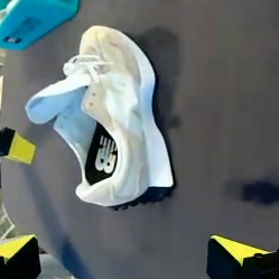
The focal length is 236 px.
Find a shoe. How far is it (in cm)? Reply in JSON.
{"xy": [114, 119], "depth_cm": 26.9}
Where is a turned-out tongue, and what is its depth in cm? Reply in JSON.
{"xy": [50, 97], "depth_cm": 26.7}
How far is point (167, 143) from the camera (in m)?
0.325
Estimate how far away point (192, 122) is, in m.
0.296
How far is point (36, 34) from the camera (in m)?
0.573
